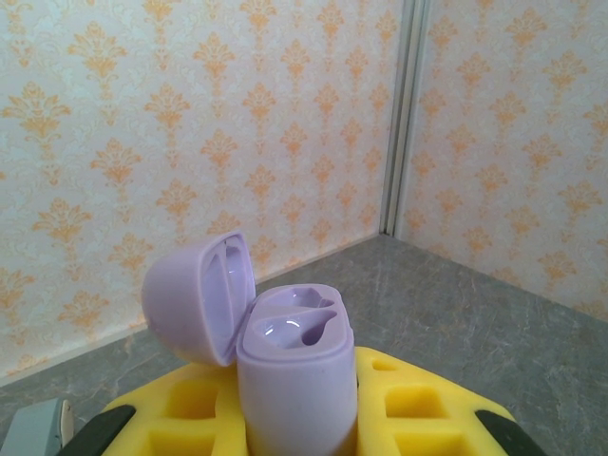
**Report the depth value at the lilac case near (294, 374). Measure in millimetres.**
55

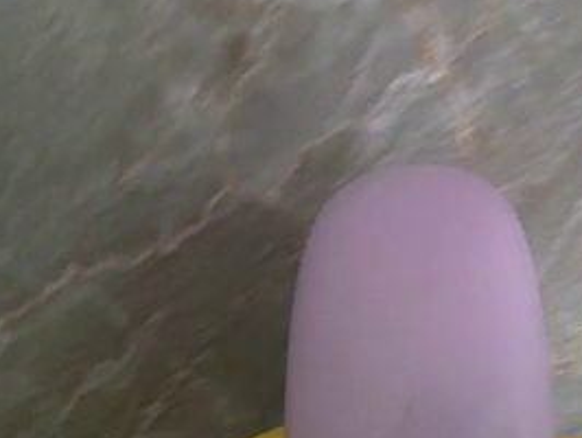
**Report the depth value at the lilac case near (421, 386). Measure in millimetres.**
58

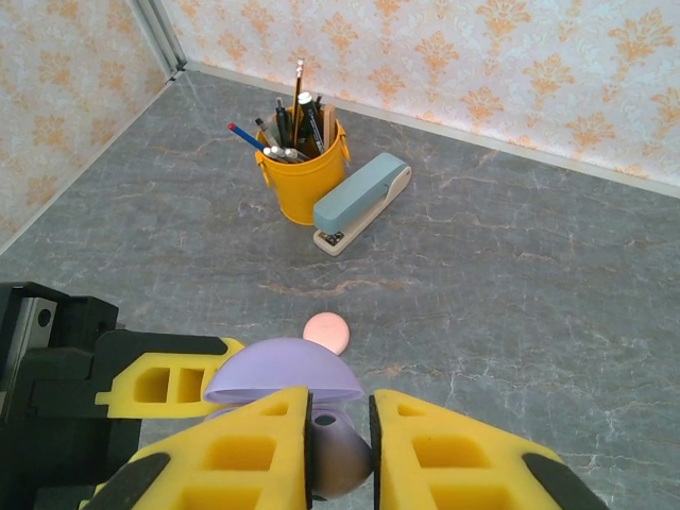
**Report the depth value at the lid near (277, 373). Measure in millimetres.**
103

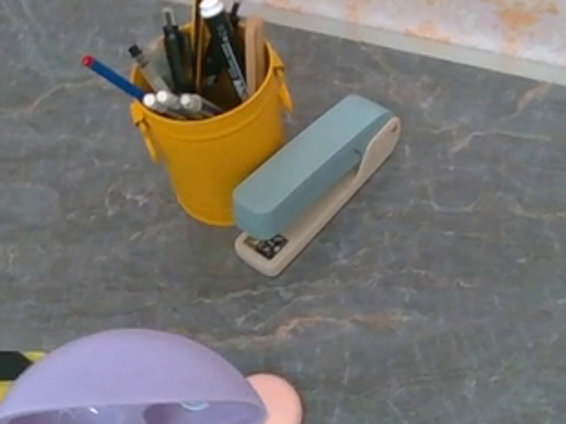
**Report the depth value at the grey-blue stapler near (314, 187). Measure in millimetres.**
490

